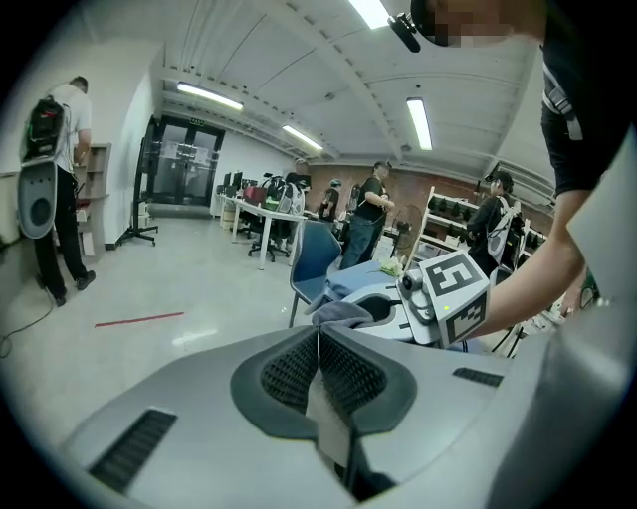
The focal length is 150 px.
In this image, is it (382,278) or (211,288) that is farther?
(211,288)

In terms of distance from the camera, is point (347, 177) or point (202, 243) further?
point (347, 177)

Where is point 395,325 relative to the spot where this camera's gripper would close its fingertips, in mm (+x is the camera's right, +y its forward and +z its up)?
(82, 44, -31)

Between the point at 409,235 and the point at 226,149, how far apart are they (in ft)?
18.282

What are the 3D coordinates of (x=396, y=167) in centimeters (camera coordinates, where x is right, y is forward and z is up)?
(210.4, 344.9, 229.7)

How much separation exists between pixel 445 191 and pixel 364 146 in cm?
240.1

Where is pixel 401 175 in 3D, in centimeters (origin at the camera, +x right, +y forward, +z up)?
(222.8, 345.7, 207.5)

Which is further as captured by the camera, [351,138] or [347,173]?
[347,173]

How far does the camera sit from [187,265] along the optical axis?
1.496 metres

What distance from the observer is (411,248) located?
3051mm

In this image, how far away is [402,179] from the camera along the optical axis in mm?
3454

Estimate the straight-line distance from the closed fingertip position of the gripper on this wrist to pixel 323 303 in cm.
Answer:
48.0

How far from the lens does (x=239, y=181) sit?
2.609 meters

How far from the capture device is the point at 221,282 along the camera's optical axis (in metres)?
1.432

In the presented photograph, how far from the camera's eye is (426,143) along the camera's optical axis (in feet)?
6.273

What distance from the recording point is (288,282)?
182.7cm

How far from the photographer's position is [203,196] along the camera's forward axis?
3.788 metres

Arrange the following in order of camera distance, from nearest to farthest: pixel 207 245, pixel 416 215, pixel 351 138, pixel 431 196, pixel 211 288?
pixel 211 288 → pixel 207 245 → pixel 431 196 → pixel 416 215 → pixel 351 138

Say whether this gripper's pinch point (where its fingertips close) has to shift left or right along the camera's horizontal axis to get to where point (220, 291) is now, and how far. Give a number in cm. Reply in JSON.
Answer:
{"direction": "left", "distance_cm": 96.0}

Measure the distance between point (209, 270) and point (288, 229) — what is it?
1.287 m

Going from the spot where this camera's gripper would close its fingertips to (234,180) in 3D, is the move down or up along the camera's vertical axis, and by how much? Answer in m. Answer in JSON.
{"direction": "up", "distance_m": 1.606}

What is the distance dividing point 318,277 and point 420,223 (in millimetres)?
3012

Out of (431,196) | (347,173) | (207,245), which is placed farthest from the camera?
(347,173)

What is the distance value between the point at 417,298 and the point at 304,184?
9.060 ft

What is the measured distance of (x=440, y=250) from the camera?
2.538 m

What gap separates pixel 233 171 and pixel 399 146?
4736 mm

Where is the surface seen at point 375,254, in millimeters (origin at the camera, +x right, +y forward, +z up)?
(1453, 3645, -48)
